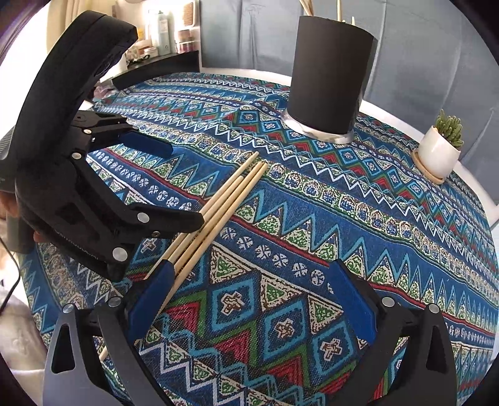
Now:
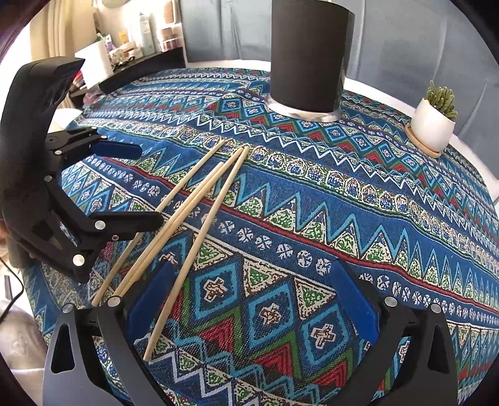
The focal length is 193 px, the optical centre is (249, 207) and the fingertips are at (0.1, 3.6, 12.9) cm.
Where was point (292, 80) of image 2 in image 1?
[311, 100]
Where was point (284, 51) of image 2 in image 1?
[306, 70]
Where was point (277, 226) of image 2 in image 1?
[293, 245]
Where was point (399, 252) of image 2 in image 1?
[401, 275]
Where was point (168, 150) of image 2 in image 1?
[186, 157]
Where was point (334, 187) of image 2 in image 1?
[346, 210]
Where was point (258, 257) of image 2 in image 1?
[274, 274]
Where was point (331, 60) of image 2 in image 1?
[352, 84]
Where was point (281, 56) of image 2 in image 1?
[302, 75]
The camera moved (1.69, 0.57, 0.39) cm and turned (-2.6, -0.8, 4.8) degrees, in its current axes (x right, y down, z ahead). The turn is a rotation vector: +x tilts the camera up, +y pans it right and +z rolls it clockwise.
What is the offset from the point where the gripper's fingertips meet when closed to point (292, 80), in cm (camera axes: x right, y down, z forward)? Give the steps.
Match in image 1: (311, 100)
Lens distortion: too large to triangulate
Estimated depth ≈ 19.5 cm
Right of the camera ≈ 5.3 cm
Down from the camera ≈ -15.6 cm
Offset = (right, down, depth) - fingertips = (5.3, -15.6, 19.5) - (0.1, 3.6, 12.9) = (5.2, -19.2, 6.6) cm
Is that point where the fingertips would close? no
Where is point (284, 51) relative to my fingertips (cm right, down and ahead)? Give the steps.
Match in image 1: (306, 70)
Lens distortion: too large to triangulate
Estimated depth ≈ 17.0 cm
Right of the camera ≈ 4.2 cm
Down from the camera ≈ -18.6 cm
Offset = (right, down, depth) - fingertips = (4.2, -18.6, 17.0) - (0.1, 3.6, 12.9) = (4.1, -22.2, 4.1) cm
Is that point where the fingertips would close? no
